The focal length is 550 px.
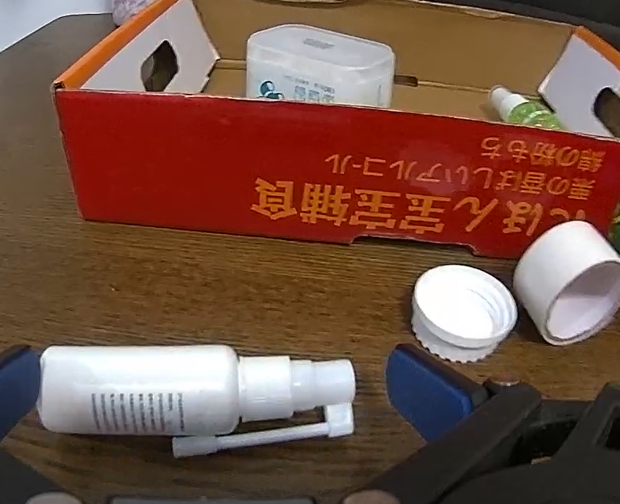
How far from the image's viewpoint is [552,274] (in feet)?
0.644

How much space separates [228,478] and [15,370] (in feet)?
0.250

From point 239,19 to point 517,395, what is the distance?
38.5 centimetres

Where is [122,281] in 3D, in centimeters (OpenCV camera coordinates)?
(-8.0, 1.3, 22.4)

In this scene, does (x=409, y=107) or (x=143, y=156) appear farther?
(x=409, y=107)

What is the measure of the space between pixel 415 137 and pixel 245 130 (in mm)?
69

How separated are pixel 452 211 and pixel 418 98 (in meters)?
0.198

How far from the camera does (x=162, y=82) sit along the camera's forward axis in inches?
12.59

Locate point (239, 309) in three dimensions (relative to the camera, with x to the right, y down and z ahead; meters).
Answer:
(-0.028, 0.023, 0.218)

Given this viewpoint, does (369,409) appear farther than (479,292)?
No

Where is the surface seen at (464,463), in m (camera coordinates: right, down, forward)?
(0.024, 0.031, 0.075)

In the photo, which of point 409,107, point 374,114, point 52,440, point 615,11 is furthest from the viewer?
point 615,11

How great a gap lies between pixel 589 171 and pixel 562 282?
61 mm

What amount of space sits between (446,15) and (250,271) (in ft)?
0.936

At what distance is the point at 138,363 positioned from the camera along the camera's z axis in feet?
0.505

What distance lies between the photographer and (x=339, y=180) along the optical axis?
0.229m

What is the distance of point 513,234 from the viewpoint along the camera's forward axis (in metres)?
0.244

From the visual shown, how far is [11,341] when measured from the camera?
0.621 ft

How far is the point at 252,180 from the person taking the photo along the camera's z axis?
0.760 feet

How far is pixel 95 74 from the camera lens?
0.239 metres

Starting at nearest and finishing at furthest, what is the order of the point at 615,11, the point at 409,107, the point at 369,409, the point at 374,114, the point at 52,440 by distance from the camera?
the point at 52,440 < the point at 369,409 < the point at 374,114 < the point at 409,107 < the point at 615,11

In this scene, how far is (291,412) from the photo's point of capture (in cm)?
16.5

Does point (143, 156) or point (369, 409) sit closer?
point (369, 409)
